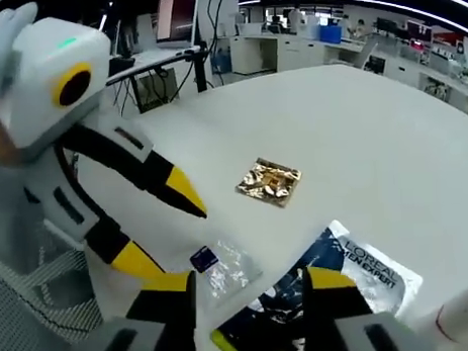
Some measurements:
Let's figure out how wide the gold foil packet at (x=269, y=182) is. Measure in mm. About 64 mm across.
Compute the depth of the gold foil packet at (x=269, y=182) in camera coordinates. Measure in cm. Its depth is about 26.1 cm.
